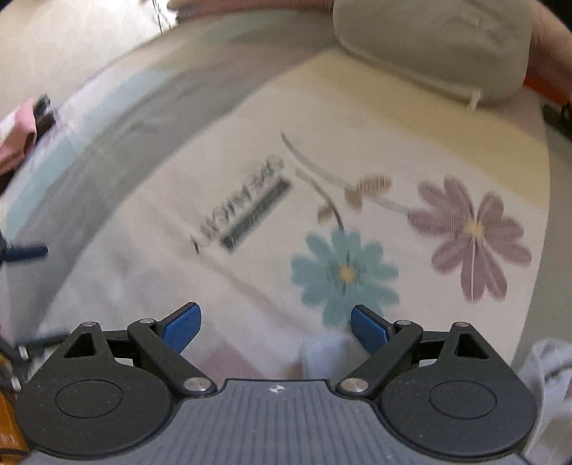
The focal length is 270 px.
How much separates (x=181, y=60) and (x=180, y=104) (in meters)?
0.221

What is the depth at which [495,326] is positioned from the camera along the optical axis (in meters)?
0.126

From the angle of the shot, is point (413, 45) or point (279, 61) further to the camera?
point (279, 61)

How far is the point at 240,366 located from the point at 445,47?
37.9cm

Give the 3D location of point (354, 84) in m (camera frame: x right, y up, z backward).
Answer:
(0.089, 0.190, -0.263)

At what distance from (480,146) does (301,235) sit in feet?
0.675

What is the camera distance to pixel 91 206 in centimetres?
24.9

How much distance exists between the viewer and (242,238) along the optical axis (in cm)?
19.2

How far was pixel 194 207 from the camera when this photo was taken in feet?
0.700

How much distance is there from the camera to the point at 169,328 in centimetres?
10.1

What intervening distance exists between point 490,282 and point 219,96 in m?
0.348

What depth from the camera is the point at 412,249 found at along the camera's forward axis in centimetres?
16.5

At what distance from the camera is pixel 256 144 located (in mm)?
237

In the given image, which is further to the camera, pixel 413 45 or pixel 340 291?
pixel 413 45

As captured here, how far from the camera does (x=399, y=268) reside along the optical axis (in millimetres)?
161

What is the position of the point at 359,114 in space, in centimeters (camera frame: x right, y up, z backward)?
(8.1, 13.3, -23.6)

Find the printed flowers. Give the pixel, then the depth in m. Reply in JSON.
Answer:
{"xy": [343, 276], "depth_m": 0.166}

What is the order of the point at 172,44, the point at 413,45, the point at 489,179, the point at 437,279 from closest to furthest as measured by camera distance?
the point at 437,279, the point at 489,179, the point at 413,45, the point at 172,44
